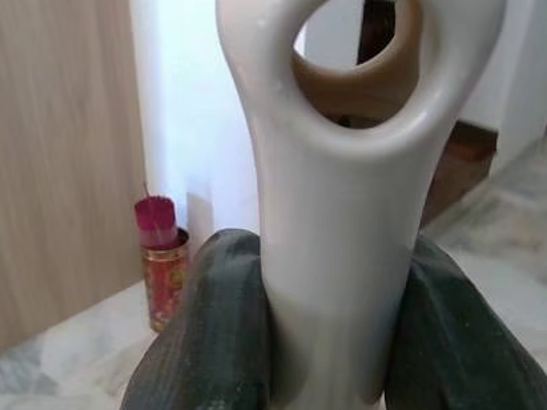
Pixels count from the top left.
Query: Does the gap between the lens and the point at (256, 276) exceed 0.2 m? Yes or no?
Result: No
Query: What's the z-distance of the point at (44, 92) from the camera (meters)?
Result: Around 0.982 m
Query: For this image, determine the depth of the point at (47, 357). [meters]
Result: Around 1.104 m
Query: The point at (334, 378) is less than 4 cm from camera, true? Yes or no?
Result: No
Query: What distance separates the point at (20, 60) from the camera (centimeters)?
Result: Around 93.3 cm
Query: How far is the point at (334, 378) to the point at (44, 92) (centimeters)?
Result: Around 102.0 cm
